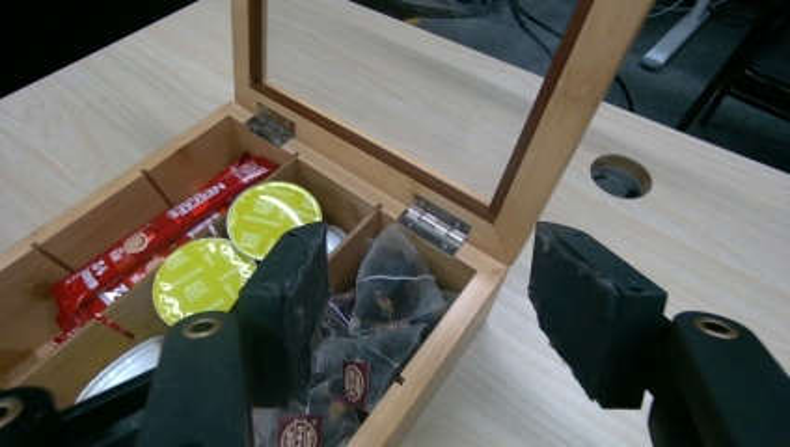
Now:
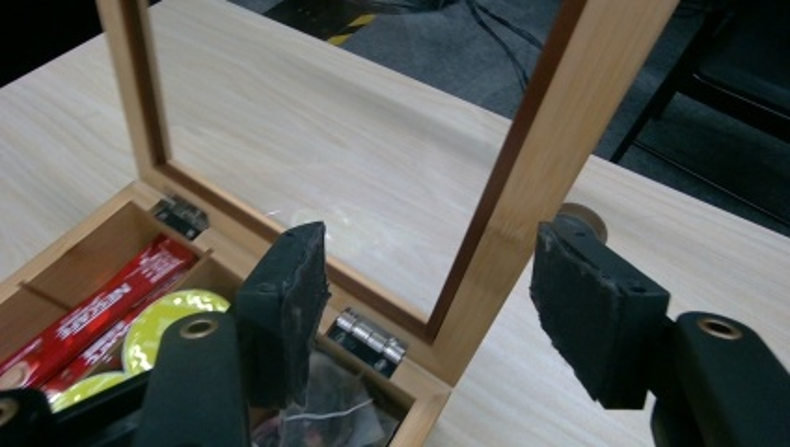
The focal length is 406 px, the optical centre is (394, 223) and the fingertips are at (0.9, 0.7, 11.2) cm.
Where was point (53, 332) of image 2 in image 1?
[165, 214]
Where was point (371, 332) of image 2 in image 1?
[436, 221]
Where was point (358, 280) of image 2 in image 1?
[428, 172]
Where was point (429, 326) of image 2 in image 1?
[492, 205]
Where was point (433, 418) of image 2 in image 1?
[491, 287]
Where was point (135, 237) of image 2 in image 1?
[226, 152]
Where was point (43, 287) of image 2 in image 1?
[157, 179]
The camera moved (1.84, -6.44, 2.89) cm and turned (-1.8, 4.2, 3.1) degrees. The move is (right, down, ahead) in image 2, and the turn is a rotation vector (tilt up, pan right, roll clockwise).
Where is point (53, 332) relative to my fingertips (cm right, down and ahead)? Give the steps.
Match in image 1: (165, 214)
Lens distortion: small
With the camera's turn undone = (165, 214) rotated by (1.8, -4.2, -3.1) degrees = (123, 214)
Disparity in y = 214 − 332 = -118 px
Pixels from centre = 214 − 223 = -9 px
Depth = (focal length × move down − pixels from centre × move ahead) ÷ disparity = (406 × (-6.44) − (-9) × 2.89) ÷ (-118) = (-2614.64 − (-26.01)) ÷ (-118) = -2588.63 ÷ (-118) = 21.9 cm
Right of the camera ≈ -18.6 cm
Down from the camera ≈ 6.0 cm
From the fingertips = (right, down, depth) − fingertips = (-18.6, 6.0, 21.9) − (0.9, 0.7, 11.2) = (-19.5, 5.3, 10.7) cm
Would closing now pinch that exact spot? no
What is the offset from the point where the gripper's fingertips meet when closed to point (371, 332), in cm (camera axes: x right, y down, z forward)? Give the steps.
Match in image 1: (436, 221)
Lens distortion: small
With the camera's turn undone = (436, 221) rotated by (1.8, -4.2, -3.1) degrees = (406, 207)
Disparity in y = 207 − 332 = -125 px
Pixels from centre = 207 − 223 = -16 px
Depth = (focal length × move down − pixels from centre × move ahead) ÷ disparity = (406 × (-6.44) − (-16) × 2.89) ÷ (-125) = (-2614.64 − (-46.24)) ÷ (-125) = -2568.4 ÷ (-125) = 20.5 cm
Right of the camera = (x − centre x) × depth ÷ focal length = (371 − 394) × 20.5 ÷ 406 = -1.2 cm
Down from the camera = (y − centre y) × depth ÷ focal length = (332 − 223) × 20.5 ÷ 406 = 5.5 cm
From the fingertips = (right, down, depth) − fingertips = (-1.2, 5.5, 20.5) − (0.9, 0.7, 11.2) = (-2.1, 4.8, 9.3) cm
Would closing now pinch that exact spot? no
